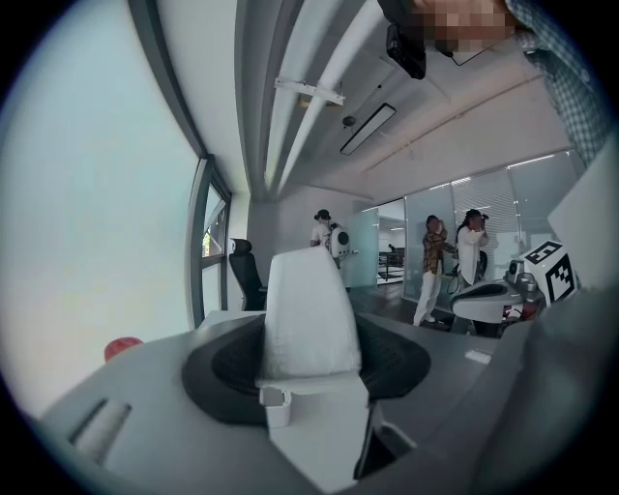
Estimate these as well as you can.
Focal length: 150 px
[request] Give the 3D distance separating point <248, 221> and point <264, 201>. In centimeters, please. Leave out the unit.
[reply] 108.7
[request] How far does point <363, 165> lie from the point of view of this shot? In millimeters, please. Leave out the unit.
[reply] 3518
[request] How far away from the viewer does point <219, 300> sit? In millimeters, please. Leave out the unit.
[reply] 1810
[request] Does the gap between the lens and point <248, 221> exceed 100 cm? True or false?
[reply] True.
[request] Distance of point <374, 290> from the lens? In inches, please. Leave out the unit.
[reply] 140.7
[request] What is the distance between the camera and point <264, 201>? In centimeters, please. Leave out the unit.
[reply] 292.6
